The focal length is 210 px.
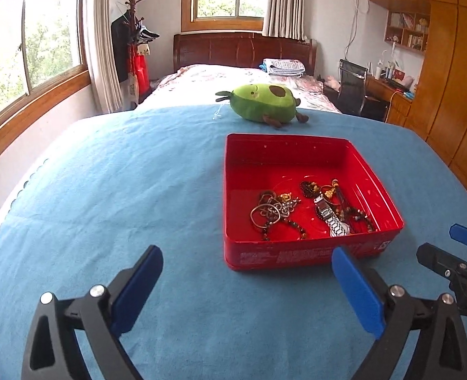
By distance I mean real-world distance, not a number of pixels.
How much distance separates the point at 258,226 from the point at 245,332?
15.3 cm

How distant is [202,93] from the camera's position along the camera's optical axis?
1684 millimetres

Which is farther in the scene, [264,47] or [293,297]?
[264,47]

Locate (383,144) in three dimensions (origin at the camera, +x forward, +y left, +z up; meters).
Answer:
(0.518, -0.457, 0.142)

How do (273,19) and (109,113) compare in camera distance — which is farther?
(273,19)

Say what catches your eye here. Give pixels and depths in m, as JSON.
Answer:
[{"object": "silver metal watch", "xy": [332, 217], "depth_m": 0.309}, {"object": "blue cloth", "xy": [127, 188], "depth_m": 0.372}]

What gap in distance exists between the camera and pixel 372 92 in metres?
2.013

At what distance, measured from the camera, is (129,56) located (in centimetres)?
173.4

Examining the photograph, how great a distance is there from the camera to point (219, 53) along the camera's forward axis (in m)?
2.259

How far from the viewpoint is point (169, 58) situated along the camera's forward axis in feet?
7.482

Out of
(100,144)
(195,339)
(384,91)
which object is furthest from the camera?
(384,91)

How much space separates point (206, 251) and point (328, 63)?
305.0 centimetres

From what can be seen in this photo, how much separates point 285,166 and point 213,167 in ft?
0.481

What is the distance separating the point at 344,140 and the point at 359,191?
111 millimetres

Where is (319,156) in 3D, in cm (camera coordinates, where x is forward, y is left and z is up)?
(41.1, -18.1, 7.0)

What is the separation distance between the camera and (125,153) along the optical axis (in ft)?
1.519

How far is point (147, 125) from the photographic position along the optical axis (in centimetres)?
57.5

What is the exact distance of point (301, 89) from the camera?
1963 mm
